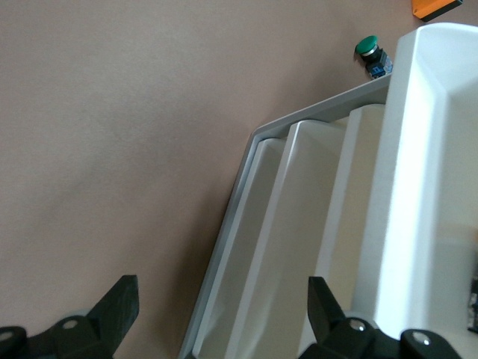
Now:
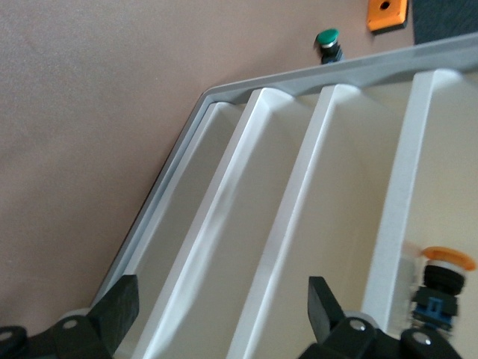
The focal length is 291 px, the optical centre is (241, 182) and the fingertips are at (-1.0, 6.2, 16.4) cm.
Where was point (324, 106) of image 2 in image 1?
[353, 129]
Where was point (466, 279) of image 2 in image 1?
out of view
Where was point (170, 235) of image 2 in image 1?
[243, 257]
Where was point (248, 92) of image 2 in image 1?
[288, 126]
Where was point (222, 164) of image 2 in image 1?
[274, 193]
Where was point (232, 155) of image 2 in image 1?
[280, 184]
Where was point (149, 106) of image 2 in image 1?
[207, 157]
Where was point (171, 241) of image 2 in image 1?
[244, 262]
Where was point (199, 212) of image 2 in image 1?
[262, 233]
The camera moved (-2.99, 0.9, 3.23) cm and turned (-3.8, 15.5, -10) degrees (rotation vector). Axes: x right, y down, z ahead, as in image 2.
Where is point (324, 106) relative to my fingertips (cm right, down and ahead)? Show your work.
In image 1: (353, 129)
Lens distortion: small
Corrected for the turn = (353, 129) rotated by (3.8, -15.5, 10) degrees = (279, 126)
Disparity in x = 279 - 324 = -45 px
Pixels from centre = 279 - 241 = 38 px
Depth = (focal length * move right - pixels from centre * move ahead) / disparity = (291 * (-2.99) - 38 * 3.23) / (-45) = (-870.09 - 122.74) / (-45) = -992.83 / (-45) = 22.1 cm
Right of the camera = (x - centre x) * depth / focal length = (324 - 241) * 22.1 / 291 = 6.3 cm
Down from the camera = (y - centre y) * depth / focal length = (106 - 182) * 22.1 / 291 = -5.8 cm
From the fingertips = (right, down, depth) - fingertips = (6.3, -5.8, 22.1) - (-1.0, 6.2, 16.4) = (7.3, -12.0, 5.7) cm
Between the fingers? no
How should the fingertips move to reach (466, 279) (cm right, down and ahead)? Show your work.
In image 1: out of view, so can't triangulate
Estimated depth ≈ 24.6 cm
Right of the camera ≈ 19.3 cm
Down from the camera ≈ 8.3 cm
From the fingertips = (right, down, depth) - fingertips = (19.3, 8.3, 24.6) - (-1.0, 6.2, 16.4) = (20.3, 2.1, 8.2) cm
Between the fingers? no
